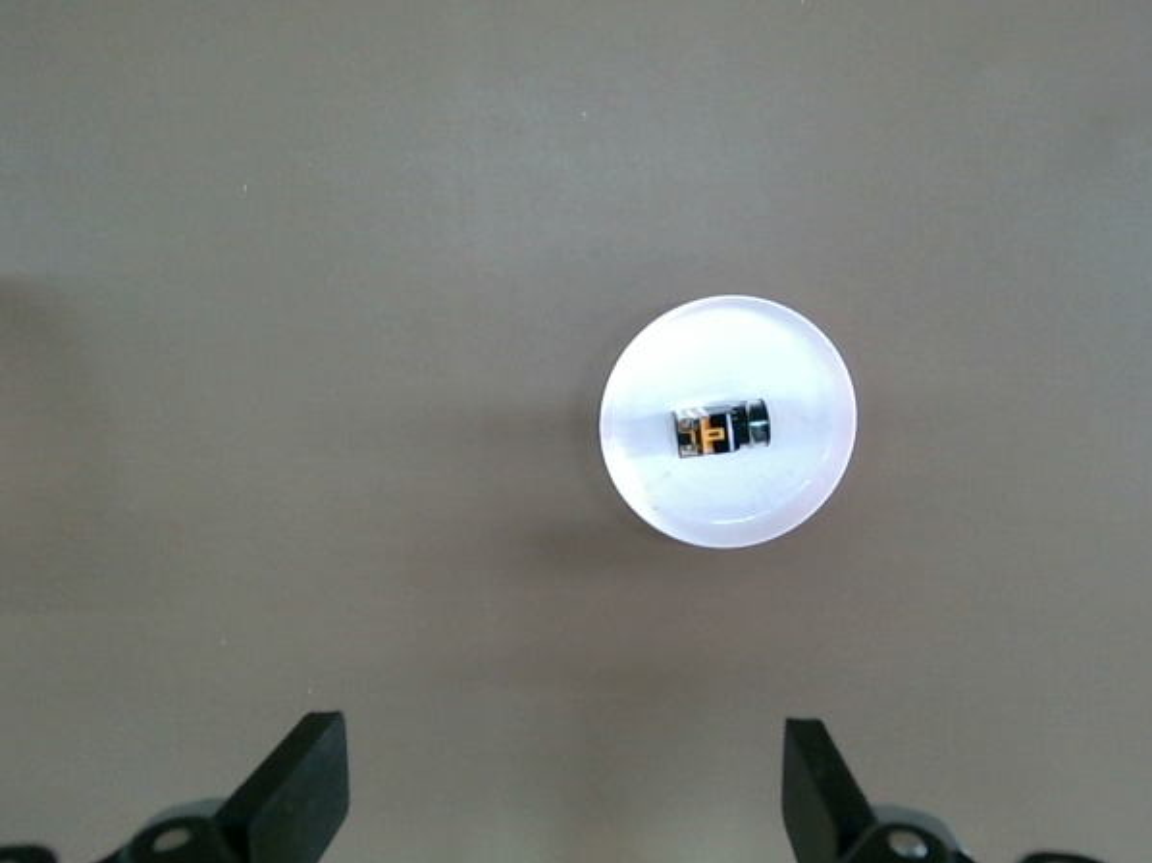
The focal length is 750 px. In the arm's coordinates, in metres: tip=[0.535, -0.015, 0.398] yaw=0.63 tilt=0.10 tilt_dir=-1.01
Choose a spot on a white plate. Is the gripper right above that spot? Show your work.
White plate: pixel (725, 347)
Spot straight below the gripper: (603, 435)
Gap right in the picture: about 0.089 m
Gap up in the picture: about 0.061 m
Picture right, in the arm's axes = (cos(yaw), sin(yaw)) = (cos(0.63), sin(0.63)) = (0.808, 0.589)
Picture up, in the arm's axes = (-sin(yaw), cos(yaw)) = (-0.589, 0.808)
Move = gap right * picture right + gap up * picture up = 0.089 * (0.808, 0.589) + 0.061 * (-0.589, 0.808) = (0.036, 0.102) m
Goal = tip + move = (0.535, -0.015) + (0.036, 0.102) = (0.571, 0.087) m
Distance to move = sqrt(0.036^2 + 0.102^2) = 0.108 m
Lined up (within 0.02 m)? 0.108 >= 0.02, so no
